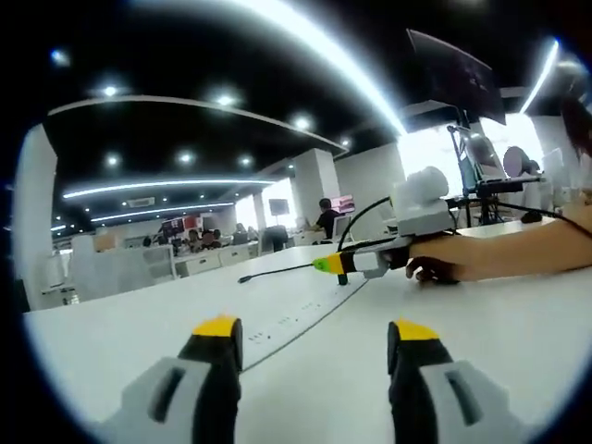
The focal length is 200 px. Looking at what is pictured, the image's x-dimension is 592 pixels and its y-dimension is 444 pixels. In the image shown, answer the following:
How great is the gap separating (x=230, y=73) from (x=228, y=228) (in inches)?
196.92

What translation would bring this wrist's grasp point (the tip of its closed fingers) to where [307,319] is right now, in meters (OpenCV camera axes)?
(-0.001, 0.059, 0.091)

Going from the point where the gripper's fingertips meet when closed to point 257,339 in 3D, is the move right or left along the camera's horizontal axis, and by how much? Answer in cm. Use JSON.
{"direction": "left", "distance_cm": 5.5}

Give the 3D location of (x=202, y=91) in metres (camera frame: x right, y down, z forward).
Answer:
(-1.531, -1.923, 1.916)

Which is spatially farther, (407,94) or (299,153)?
(299,153)

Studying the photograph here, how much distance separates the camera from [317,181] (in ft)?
14.054

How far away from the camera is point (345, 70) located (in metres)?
1.793

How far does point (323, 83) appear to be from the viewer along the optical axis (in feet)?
7.985

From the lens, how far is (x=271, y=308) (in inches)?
10.48

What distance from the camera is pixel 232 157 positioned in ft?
14.277

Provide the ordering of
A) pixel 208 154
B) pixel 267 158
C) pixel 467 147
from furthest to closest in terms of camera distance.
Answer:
pixel 267 158
pixel 208 154
pixel 467 147

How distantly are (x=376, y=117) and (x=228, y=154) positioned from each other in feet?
11.554

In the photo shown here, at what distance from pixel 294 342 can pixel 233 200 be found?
21.674 feet

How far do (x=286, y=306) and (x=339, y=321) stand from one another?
9.7cm

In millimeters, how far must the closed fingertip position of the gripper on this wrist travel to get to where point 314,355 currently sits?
64

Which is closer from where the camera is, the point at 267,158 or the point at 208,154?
the point at 208,154

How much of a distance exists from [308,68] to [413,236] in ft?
9.474

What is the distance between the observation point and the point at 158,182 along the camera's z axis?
3711mm

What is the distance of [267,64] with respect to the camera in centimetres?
181.8

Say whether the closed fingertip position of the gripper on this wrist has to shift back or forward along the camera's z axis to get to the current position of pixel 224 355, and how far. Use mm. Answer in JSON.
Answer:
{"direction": "back", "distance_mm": 48}

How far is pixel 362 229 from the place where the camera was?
17.272ft

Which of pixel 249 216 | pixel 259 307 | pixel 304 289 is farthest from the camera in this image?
pixel 249 216

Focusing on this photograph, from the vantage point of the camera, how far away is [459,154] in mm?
1128

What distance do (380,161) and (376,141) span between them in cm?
53.3

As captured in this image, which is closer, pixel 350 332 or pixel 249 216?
pixel 350 332

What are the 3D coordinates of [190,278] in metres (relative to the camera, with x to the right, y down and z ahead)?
(-0.420, 0.177, 0.568)

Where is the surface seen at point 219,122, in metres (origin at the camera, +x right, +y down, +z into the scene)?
(-1.645, -1.897, 2.867)
